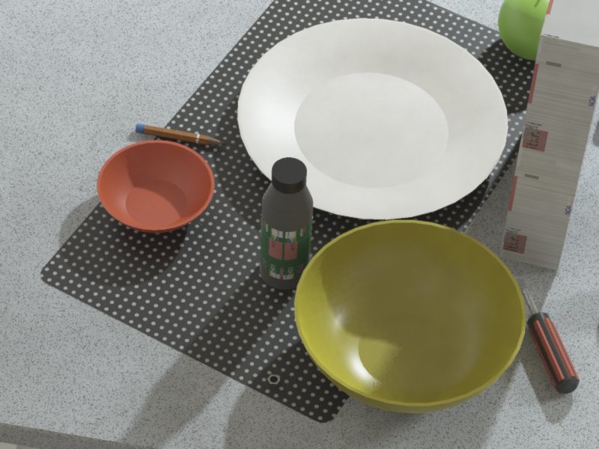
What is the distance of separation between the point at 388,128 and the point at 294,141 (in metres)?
0.091

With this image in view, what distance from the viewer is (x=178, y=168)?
185.9cm

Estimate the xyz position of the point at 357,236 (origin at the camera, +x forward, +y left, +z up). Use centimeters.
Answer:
(175.9, -5.1, -1.0)

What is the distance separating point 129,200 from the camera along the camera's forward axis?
1844 millimetres

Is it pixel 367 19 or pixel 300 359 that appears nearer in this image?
pixel 300 359

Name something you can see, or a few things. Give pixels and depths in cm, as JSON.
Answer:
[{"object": "plate", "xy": [374, 117], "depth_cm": 192.1}]

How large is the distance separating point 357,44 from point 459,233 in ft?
0.951

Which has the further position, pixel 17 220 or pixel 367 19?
pixel 367 19

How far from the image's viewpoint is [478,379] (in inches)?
67.34

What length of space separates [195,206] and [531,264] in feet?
1.015

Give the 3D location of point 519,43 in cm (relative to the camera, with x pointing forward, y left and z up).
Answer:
(194.3, -21.2, 17.5)

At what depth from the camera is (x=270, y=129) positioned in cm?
189.5

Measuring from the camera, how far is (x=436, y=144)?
190.2 centimetres

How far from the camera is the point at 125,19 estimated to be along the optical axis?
6.549 ft

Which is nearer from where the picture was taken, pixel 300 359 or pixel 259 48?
pixel 300 359

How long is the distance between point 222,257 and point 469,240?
0.740ft

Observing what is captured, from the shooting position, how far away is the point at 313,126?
1910 mm

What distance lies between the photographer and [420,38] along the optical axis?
6.449 ft
